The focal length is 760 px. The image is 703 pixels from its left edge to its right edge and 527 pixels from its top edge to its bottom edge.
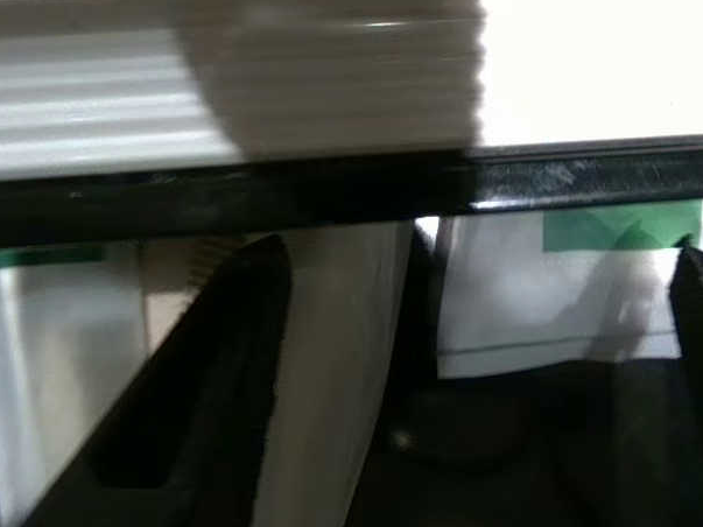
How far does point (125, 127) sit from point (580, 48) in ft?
0.239

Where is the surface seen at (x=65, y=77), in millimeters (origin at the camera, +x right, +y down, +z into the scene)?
(-41, -27, 117)

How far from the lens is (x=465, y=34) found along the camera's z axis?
0.395 feet

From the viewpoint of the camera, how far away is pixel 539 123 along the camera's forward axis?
12.1cm

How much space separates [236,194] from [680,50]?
0.077 metres

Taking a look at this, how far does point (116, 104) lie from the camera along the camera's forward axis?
0.388 ft

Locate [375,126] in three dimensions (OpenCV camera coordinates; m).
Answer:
(0.004, -0.021, 0.120)

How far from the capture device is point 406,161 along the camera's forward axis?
12.0 cm

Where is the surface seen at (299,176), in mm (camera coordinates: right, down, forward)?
(-8, -14, 120)

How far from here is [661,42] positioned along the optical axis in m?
0.123

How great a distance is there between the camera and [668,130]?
0.399ft

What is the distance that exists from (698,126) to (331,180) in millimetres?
61

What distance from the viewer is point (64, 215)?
11.9cm

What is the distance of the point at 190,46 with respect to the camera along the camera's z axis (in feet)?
0.387

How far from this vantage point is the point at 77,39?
0.117 meters
